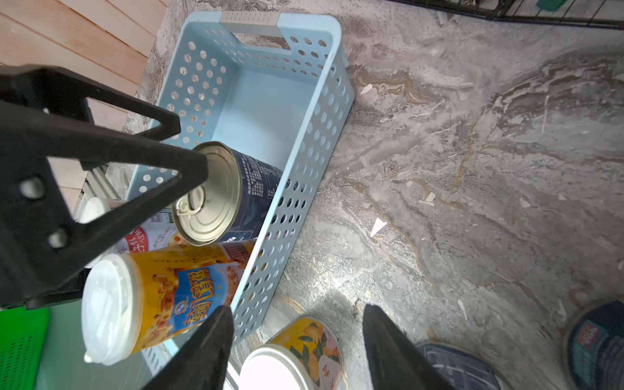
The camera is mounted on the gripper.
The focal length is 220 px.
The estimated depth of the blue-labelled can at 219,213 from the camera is 158 mm.
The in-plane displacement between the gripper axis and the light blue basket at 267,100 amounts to 45 mm left and 60 mm up.
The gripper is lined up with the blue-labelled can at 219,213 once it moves 59 mm left and 5 mm up.
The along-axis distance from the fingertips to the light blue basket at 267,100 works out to 247 mm.
